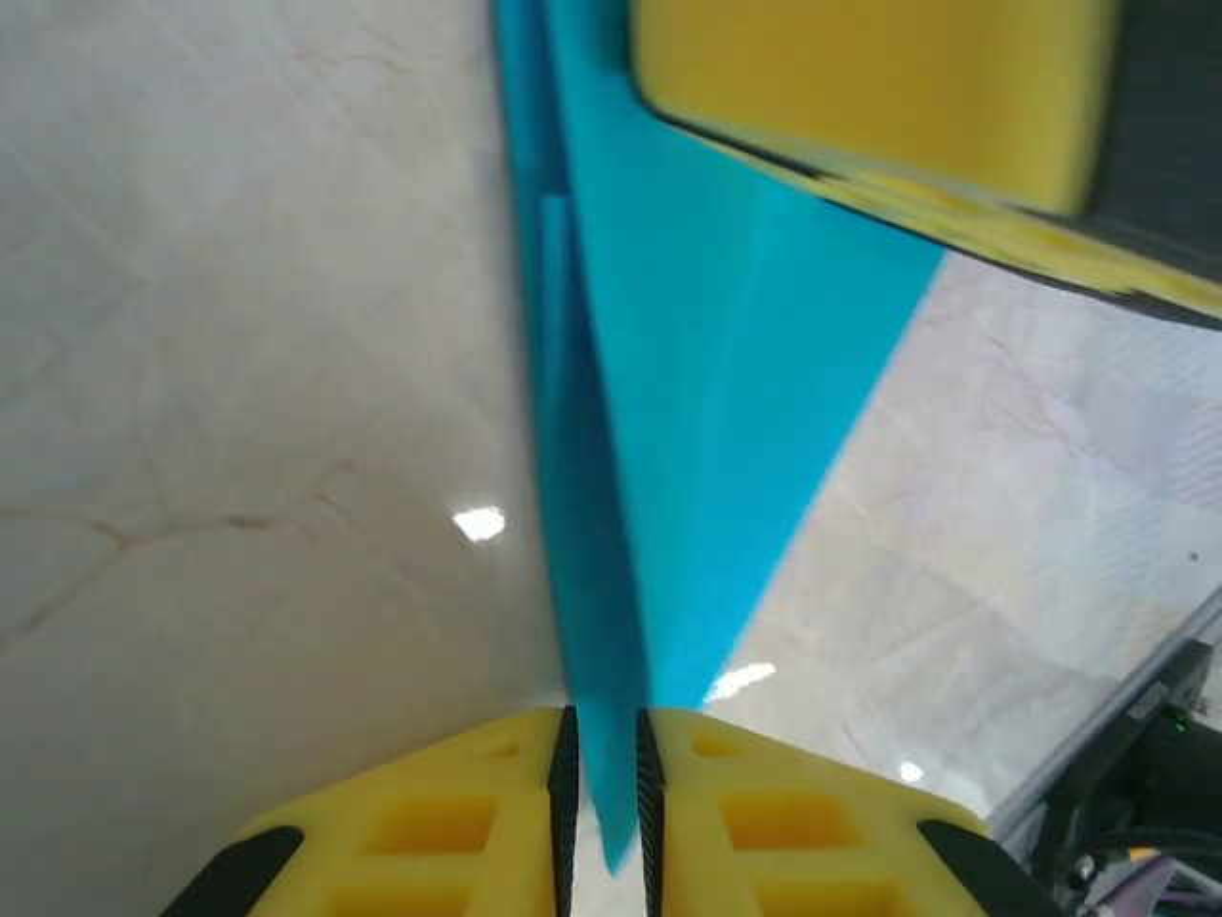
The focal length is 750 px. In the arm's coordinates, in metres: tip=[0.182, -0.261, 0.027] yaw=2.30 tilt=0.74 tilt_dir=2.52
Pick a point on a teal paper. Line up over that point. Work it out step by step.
Teal paper: pixel (707, 383)
Spot straight below the gripper: (553, 706)
Offset right in the picture ≈ 0.024 m
Offset up in the picture ≈ 0.042 m
Picture right, in the arm's axes = (cos(yaw), sin(yaw)) = (cos(2.30), sin(2.30)) = (-0.666, 0.746)
Picture up, in the arm's axes = (-sin(yaw), cos(yaw)) = (-0.746, -0.666)
Move = offset right * picture right + offset up * picture up = 0.024 * (-0.666, 0.746) + 0.042 * (-0.746, -0.666) = (-0.047, -0.010) m
Goal = tip + move = (0.182, -0.261) + (-0.047, -0.010) = (0.135, -0.271) m
Length of the move = sqrt((-0.047)^2 + (-0.010)^2) = 0.048 m
Lined up to begin with (within 0.02 m)? 0.048 >= 0.02, so no
